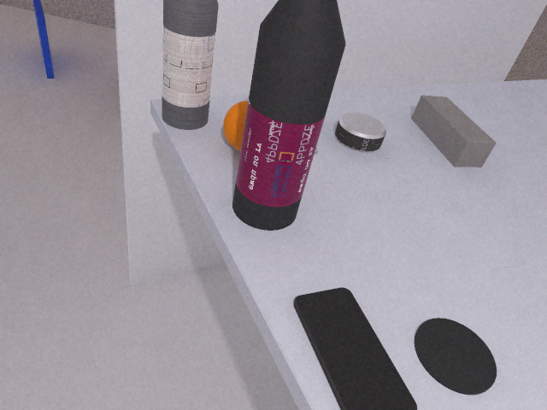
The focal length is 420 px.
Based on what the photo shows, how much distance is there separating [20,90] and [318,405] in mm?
2331

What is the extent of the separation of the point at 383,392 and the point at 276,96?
0.300 m

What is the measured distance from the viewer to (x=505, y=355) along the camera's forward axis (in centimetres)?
45.7

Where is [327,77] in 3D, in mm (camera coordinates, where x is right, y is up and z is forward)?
(54, 126, 419)

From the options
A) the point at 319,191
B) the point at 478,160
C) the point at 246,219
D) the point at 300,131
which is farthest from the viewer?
the point at 478,160

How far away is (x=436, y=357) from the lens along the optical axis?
1.425ft

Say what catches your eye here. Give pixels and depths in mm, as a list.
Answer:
- block (452, 131): 751 mm
- coaster (455, 356): 439 mm
- can (360, 131): 711 mm

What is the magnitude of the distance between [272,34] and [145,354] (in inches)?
41.72

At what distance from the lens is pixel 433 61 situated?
1.321 metres

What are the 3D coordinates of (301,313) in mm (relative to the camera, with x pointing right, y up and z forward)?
(29, -113, 441)

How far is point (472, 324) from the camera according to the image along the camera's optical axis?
0.482 meters

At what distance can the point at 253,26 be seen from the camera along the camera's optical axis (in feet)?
3.220

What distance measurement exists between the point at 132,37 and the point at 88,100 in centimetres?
147.7

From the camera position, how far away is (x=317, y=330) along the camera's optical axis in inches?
16.87

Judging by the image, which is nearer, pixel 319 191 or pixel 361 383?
pixel 361 383

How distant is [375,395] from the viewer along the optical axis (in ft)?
1.268

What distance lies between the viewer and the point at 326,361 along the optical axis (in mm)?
403

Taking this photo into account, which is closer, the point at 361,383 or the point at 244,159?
the point at 361,383
